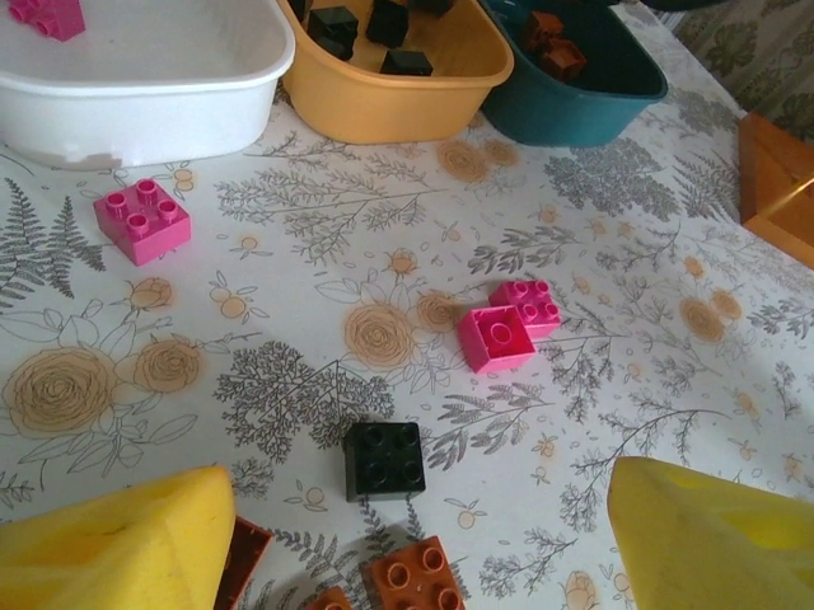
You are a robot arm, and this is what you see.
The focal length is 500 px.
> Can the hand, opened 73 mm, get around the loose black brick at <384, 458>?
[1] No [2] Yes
[2] Yes
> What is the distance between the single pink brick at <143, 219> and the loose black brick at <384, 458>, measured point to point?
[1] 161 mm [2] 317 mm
[1] 161 mm
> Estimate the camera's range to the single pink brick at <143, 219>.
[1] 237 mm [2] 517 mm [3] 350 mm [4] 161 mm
[1] 237 mm
